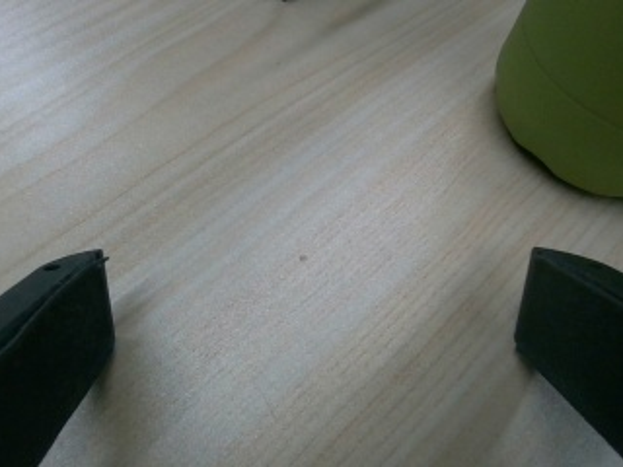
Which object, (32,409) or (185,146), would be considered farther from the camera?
(185,146)

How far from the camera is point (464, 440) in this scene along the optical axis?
9.0 centimetres

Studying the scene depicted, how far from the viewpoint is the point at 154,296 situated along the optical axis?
9.9 cm

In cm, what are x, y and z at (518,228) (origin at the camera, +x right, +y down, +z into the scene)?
(5.4, -0.1, 11.6)

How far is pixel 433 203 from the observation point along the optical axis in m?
0.117

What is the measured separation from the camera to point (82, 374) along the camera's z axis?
0.070 m

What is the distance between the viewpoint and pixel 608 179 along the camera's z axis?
0.110 m

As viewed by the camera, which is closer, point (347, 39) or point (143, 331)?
point (143, 331)

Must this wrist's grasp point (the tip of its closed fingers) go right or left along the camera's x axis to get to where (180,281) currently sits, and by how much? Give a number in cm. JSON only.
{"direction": "left", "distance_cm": 3.3}

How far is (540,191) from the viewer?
12.2 centimetres

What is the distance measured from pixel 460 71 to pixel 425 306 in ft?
0.276

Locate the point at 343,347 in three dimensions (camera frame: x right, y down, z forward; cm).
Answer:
(0.7, 2.6, 9.7)

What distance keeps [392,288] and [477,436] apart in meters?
0.036

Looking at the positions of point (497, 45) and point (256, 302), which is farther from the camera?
point (497, 45)

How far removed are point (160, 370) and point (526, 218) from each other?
10.1 cm

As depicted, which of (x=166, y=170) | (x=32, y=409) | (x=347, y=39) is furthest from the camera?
(x=347, y=39)

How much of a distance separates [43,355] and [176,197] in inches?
2.36

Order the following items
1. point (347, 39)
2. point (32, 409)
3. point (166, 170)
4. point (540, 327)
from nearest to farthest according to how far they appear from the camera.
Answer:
1. point (32, 409)
2. point (540, 327)
3. point (166, 170)
4. point (347, 39)

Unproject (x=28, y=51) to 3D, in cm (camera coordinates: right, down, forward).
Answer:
(-9.6, -6.1, 13.5)

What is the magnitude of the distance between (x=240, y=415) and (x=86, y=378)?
0.108ft

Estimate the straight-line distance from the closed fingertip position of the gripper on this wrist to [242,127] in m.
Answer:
0.046

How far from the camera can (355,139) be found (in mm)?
126

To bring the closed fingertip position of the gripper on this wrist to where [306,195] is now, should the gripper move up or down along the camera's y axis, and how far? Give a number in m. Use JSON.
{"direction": "up", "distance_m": 0.018}

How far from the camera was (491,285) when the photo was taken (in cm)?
10.7

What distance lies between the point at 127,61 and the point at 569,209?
5.56 inches

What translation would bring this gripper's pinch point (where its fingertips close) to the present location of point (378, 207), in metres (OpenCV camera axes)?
(0.017, -0.015, 0.002)

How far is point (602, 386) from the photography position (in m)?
0.070
